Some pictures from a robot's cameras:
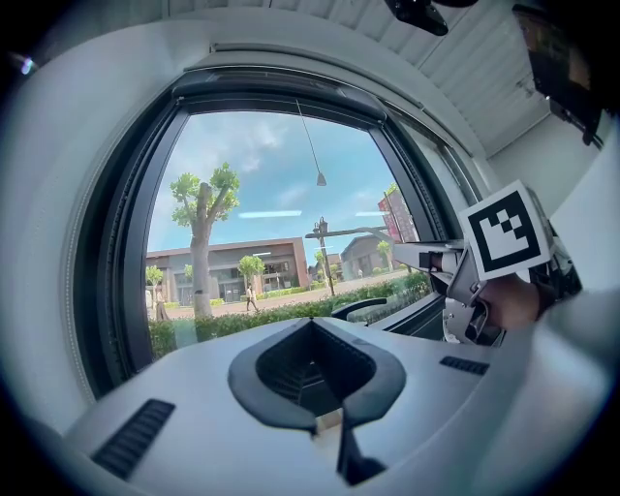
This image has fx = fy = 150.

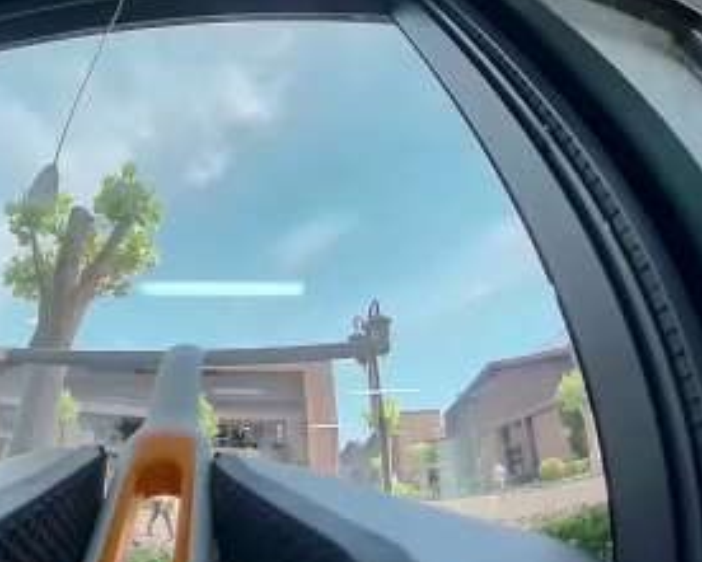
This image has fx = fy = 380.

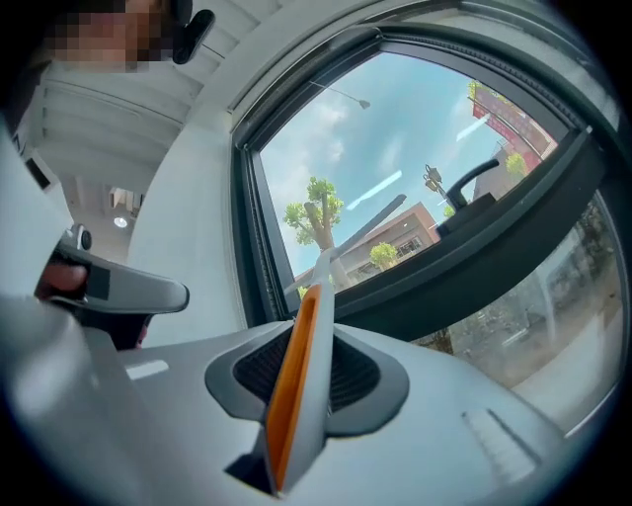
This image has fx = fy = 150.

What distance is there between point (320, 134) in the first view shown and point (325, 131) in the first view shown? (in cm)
4.0 centimeters.
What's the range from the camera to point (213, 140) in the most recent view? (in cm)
52.8 centimeters.
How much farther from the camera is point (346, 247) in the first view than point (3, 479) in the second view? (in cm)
31.9 centimeters.
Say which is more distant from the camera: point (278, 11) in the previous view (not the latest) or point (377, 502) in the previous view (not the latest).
Point (278, 11) in the previous view (not the latest).
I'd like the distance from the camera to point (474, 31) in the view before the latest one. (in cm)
41.0 centimeters.
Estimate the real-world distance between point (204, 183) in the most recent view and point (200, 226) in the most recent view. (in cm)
18.1 centimeters.
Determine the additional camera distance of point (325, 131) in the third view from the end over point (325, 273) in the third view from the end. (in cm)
14.4 centimeters.
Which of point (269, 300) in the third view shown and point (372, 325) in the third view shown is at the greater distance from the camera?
Point (269, 300) in the third view shown.
